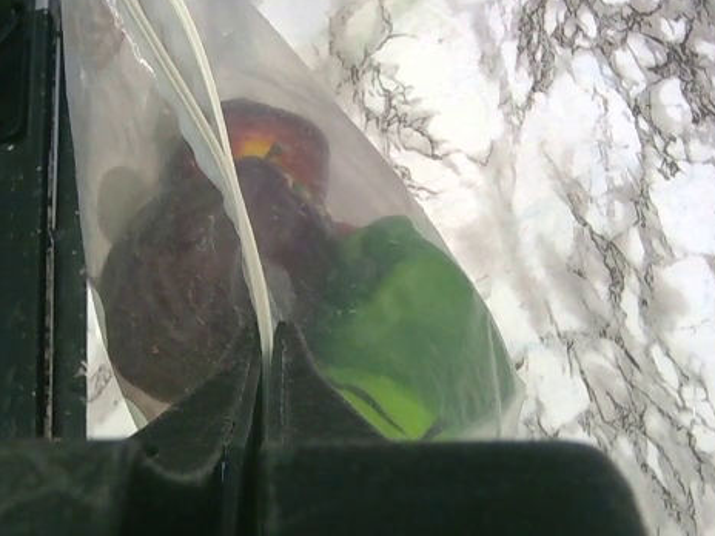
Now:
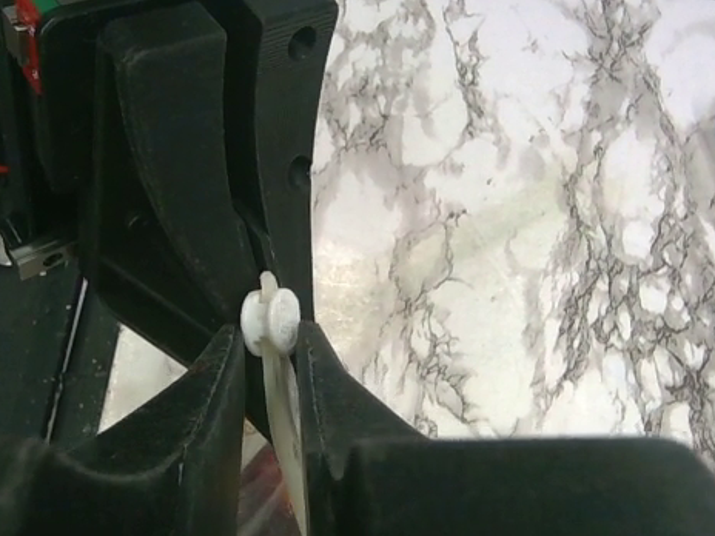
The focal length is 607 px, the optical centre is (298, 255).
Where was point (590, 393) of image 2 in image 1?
[565, 97]
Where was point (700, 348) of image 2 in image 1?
[679, 22]
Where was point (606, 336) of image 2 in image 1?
[570, 40]
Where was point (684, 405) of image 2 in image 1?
[674, 80]
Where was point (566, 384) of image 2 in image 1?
[536, 96]
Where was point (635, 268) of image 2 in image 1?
out of view
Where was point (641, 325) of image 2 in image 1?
[607, 19]
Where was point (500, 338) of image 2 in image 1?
[456, 73]
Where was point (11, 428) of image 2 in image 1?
[11, 280]
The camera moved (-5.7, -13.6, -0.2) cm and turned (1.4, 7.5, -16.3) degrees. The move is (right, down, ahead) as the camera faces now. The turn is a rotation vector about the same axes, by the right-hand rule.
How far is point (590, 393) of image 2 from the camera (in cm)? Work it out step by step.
Same point in image 1: (565, 97)
Lens distortion: small
Without the rotation = (565, 97) rotated by (-1.4, -7.5, 16.3) degrees = (504, 186)
Parallax in y = 186 − 393 = -207 px
Pixels from centre = 186 − 255 = -69 px
Depth = (focal length × move down − pixels from centre × move ahead) ÷ parallax = (607 × (-13.6) − (-69) × (-0.2)) ÷ (-207) = (-8255.2 − 13.8) ÷ (-207) = -8269 ÷ (-207) = 39.9 cm
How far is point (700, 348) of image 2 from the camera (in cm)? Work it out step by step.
Same point in image 1: (679, 22)
Lens distortion: small
Without the rotation = (679, 22) rotated by (-1.4, -7.5, 16.3) degrees = (618, 151)
Parallax in y = 151 − 348 = -197 px
Pixels from centre = 151 − 255 = -104 px
Depth = (focal length × move down − pixels from centre × move ahead) ÷ parallax = (607 × (-13.6) − (-104) × (-0.2)) ÷ (-197) = (-8255.2 − 20.8) ÷ (-197) = -8276 ÷ (-197) = 42.0 cm
